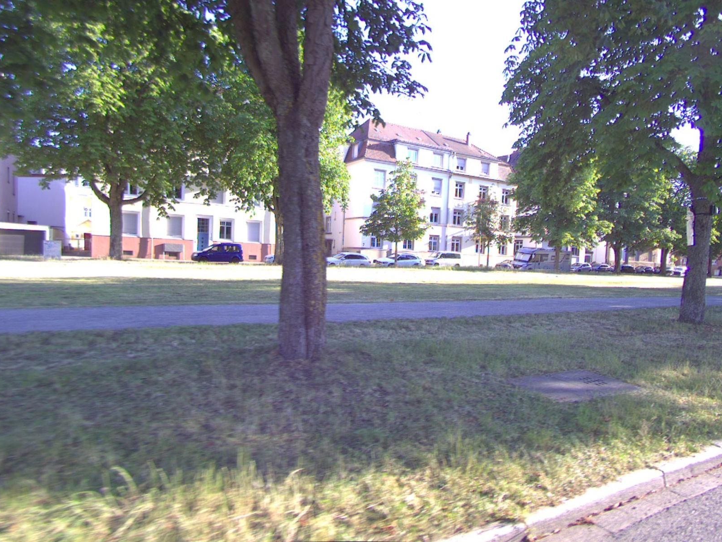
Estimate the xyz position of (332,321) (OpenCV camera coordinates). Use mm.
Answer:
(-478, 794, 7283)

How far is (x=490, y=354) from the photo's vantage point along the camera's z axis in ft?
19.9

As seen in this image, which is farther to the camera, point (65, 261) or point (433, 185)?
point (433, 185)

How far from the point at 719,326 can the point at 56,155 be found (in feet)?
90.9

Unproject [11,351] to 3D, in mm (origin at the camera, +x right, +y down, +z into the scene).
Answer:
(-3718, 825, 4670)

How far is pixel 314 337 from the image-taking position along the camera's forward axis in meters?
5.17

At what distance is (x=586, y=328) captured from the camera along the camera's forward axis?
840cm

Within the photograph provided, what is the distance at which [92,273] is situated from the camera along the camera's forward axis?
15.1 metres

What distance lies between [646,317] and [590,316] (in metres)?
1.19

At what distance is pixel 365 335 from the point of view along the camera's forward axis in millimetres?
6533

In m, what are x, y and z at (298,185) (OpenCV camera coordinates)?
(-0.70, -0.91, 4.95)

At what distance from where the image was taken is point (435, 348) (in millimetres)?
6108

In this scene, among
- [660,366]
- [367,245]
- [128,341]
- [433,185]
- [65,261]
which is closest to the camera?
[128,341]

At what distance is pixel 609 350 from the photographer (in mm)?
6559

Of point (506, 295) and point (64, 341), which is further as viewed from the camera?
point (506, 295)

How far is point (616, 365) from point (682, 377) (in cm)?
73

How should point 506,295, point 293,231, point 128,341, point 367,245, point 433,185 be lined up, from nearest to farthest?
point 293,231 < point 128,341 < point 506,295 < point 367,245 < point 433,185

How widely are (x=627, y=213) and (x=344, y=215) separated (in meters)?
30.5

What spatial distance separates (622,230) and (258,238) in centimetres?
3886

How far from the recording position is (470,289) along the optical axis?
15162 mm

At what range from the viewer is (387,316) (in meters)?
8.10

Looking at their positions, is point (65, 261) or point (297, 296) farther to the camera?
point (65, 261)

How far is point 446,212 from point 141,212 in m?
34.3
